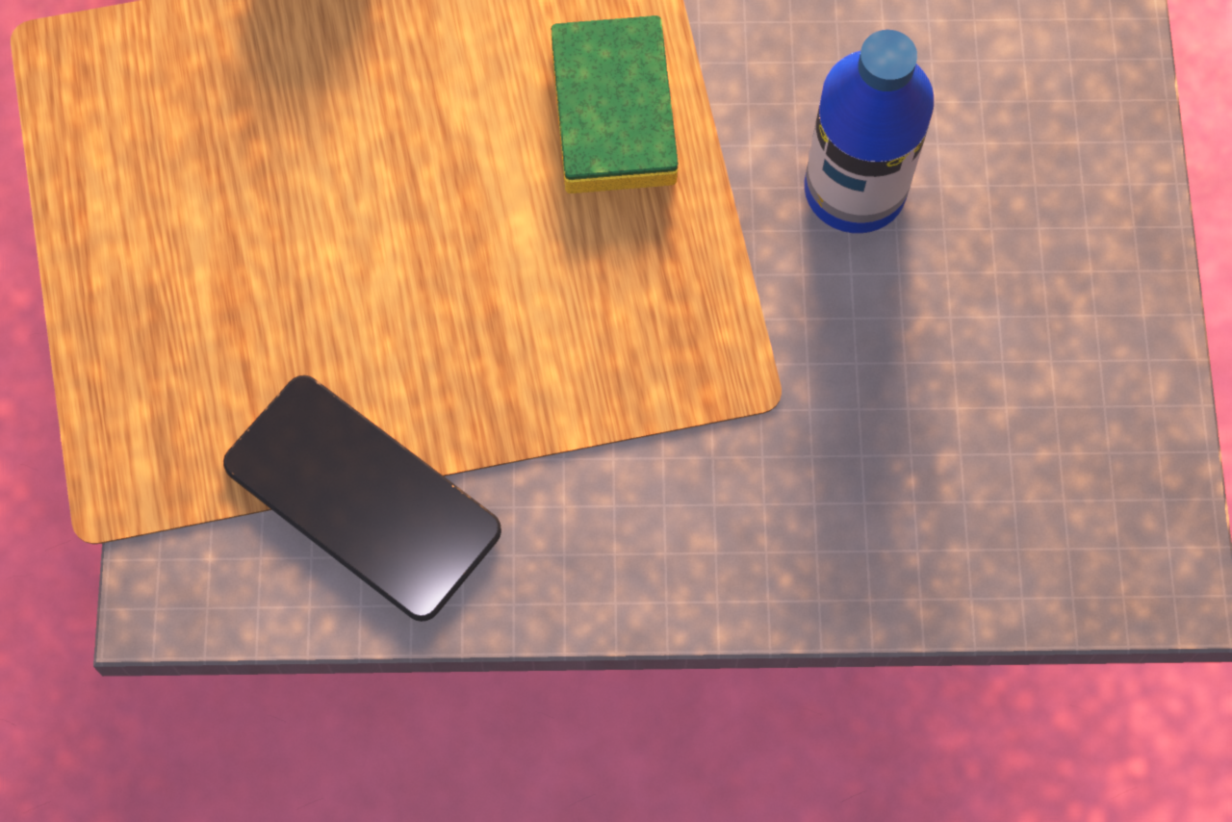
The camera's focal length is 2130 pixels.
Query: How far is the sponge at (614, 104) from me, looking through this camera? No need to be exact. Tell me briefly.
Result: 1.3 m, roughly.
Query: How far away does the spot at (320, 475) sit from the point where this was shot? No need to be exact. Tell me briefly.
Result: Looks like 1.2 m.
Query: Measure how far the bottle at (868, 135) and the sponge at (614, 104) are from each other. No need to be exact. Tell me briefly.
Result: Close to 0.2 m.
Query: How far does the camera sit from the bottle at (868, 135)? No need to be exact. Tell me briefly.
Result: Looks like 1.1 m.
Query: Camera-to-phone at (363, 498) range? No need to be exact. Tell me briefly.
Result: The camera is 1.2 m from the phone at (363, 498).
Query: Estimate how far from the lens the spot at (334, 496) is. No need to be exact. Tell me briefly.
Result: Roughly 1.2 m from the viewpoint.
Query: Need depth of the spot at (64, 592) from the camera. No need to be exact. Tell me briefly.
Result: The camera is 1.9 m from the spot at (64, 592).
